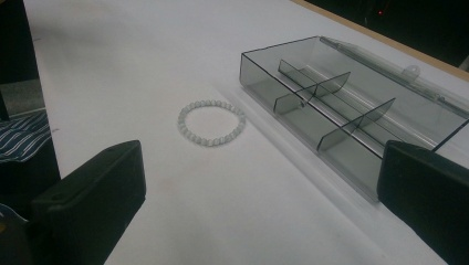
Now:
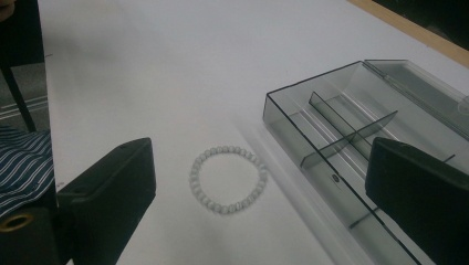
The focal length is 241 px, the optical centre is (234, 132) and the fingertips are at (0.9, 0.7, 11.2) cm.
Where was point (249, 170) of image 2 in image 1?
[230, 117]
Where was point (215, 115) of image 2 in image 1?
[197, 80]
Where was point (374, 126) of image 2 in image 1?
[333, 85]
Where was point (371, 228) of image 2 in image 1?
[337, 152]
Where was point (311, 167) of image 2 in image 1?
[283, 114]
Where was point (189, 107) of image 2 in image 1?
[174, 75]
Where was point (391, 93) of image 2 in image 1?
[343, 59]
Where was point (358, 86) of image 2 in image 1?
[318, 63]
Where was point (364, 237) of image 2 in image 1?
[332, 160]
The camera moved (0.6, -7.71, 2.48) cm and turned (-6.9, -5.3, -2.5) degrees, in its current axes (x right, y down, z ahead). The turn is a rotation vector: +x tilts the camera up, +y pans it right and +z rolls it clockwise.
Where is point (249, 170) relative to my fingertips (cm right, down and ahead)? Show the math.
In image 1: (230, 117)
Lens distortion: small
With the camera's turn undone = (230, 117) rotated by (6.9, 5.3, 2.5) degrees = (254, 88)
Shift in y = 88 − 170 = -82 px
Pixels from centre = 88 − 132 = -44 px
Depth = (focal length × move down − pixels from centre × move ahead) / shift = (241 × (-7.71) − (-44) × 2.48) / (-82) = (-1858.11 − (-109.12)) / (-82) = -1748.99 / (-82) = 21.3 cm
Right of the camera = (x − centre x) × depth / focal length = (249 − 234) × 21.3 / 241 = 1.3 cm
Down from the camera = (y − centre y) × depth / focal length = (170 − 132) × 21.3 / 241 = 3.4 cm
Offset = (right, down, depth) − fingertips = (1.3, 3.4, 21.3) − (0.9, 0.7, 11.2) = (0.4, 2.7, 10.1) cm
Between the fingers? no
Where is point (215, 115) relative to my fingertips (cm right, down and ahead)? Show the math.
In image 1: (197, 80)
Lens distortion: small
With the camera's turn undone = (197, 80) rotated by (6.9, 5.3, 2.5) degrees = (222, 48)
Shift in y = 48 − 115 = -67 px
Pixels from centre = 48 − 132 = -84 px
Depth = (focal length × move down − pixels from centre × move ahead) / shift = (241 × (-7.71) − (-84) × 2.48) / (-67) = (-1858.11 − (-208.32)) / (-67) = -1649.79 / (-67) = 24.6 cm
Right of the camera = (x − centre x) × depth / focal length = (215 − 234) × 24.6 / 241 = -1.9 cm
Down from the camera = (y − centre y) × depth / focal length = (115 − 132) × 24.6 / 241 = -1.7 cm
Offset = (right, down, depth) − fingertips = (-1.9, -1.7, 24.6) − (0.9, 0.7, 11.2) = (-2.8, -2.4, 13.4) cm
Between the fingers? no
